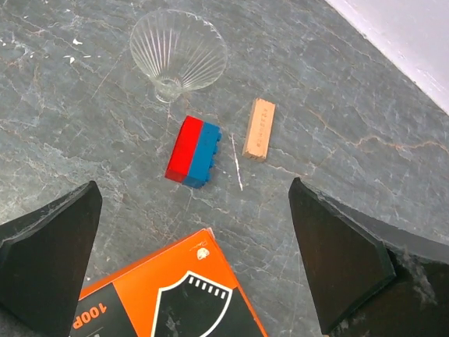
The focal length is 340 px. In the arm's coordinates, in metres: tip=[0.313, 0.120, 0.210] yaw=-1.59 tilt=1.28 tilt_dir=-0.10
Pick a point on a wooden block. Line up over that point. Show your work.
Wooden block: at (256, 147)
Where the gripper would land: (143, 242)
Offset right in the picture ≈ 0.118 m
Offset up in the picture ≈ 0.107 m
Picture right, in the arm's axes = (cos(yaw), sin(yaw)) = (cos(-1.59), sin(-1.59)) = (-0.019, -1.000)
Picture up, in the arm's axes = (-sin(yaw), cos(yaw)) = (1.000, -0.019)
Move = offset right × picture right + offset up × picture up = 0.118 × (-0.019, -1.000) + 0.107 × (1.000, -0.019) = (0.105, -0.120) m
New position = tip + move = (0.313, 0.120) + (0.105, -0.120) = (0.418, 0.000) m
Length of the move = √(0.105² + (-0.120)²) = 0.159 m
Lined up to begin with (within 0.02 m)? 0.159 ≥ 0.02, so no
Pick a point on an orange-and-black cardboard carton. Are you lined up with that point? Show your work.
Orange-and-black cardboard carton: at (173, 296)
Where the gripper would land: (143, 242)
Offset right in the picture ≈ 0.020 m
Offset up in the picture ≈ -0.047 m
Picture right, in the arm's axes = (cos(yaw), sin(yaw)) = (cos(-1.59), sin(-1.59)) = (-0.019, -1.000)
Picture up, in the arm's axes = (-sin(yaw), cos(yaw)) = (1.000, -0.019)
Move = offset right × picture right + offset up × picture up = 0.020 × (-0.019, -1.000) + (-0.047) × (1.000, -0.019) = (-0.047, -0.019) m
New position = tip + move = (0.313, 0.120) + (-0.047, -0.019) = (0.266, 0.101) m
Length of the move = √((-0.047)² + (-0.019)²) = 0.051 m
Lined up (within 0.02 m)? 0.051 ≥ 0.02, so no
